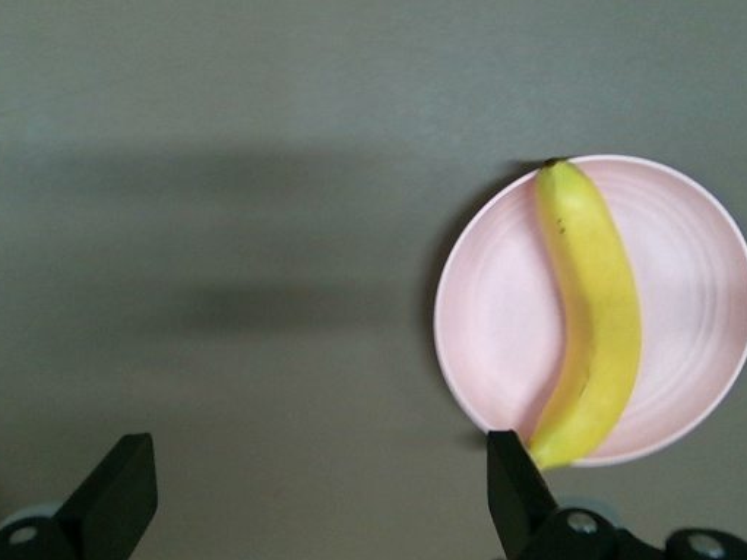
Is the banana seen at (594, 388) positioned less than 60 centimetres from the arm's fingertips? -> Yep.
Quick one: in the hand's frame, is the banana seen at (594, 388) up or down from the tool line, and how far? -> Down by 4.8 centimetres.
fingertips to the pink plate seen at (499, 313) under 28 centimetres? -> Yep.
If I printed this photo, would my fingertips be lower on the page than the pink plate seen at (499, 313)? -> Yep.
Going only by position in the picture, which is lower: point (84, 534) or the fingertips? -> Point (84, 534).
